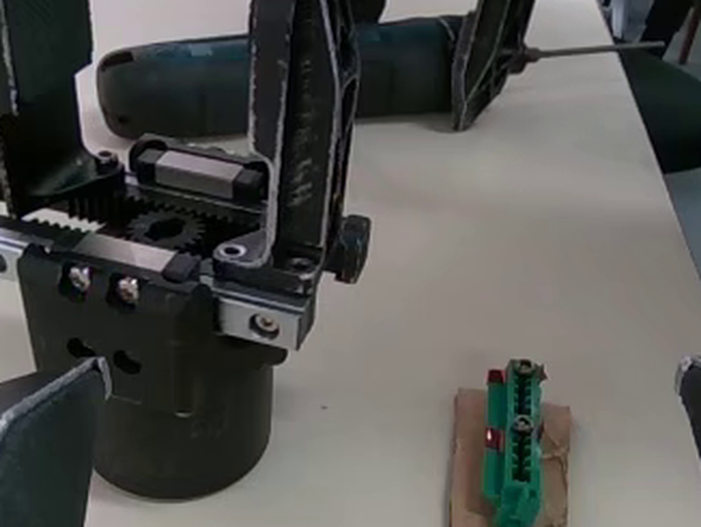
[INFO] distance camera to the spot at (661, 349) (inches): 10.0
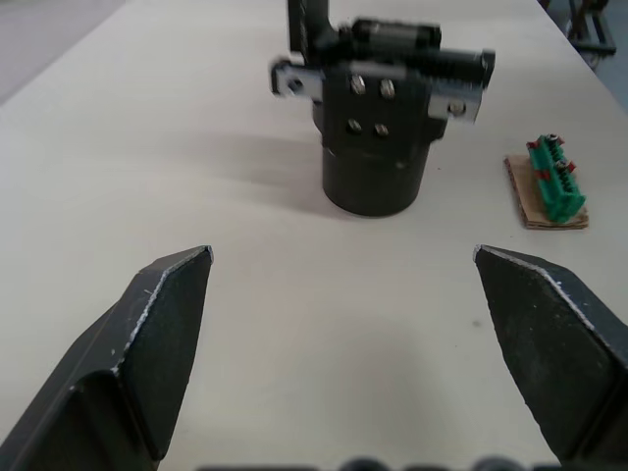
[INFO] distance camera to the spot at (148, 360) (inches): 2.5
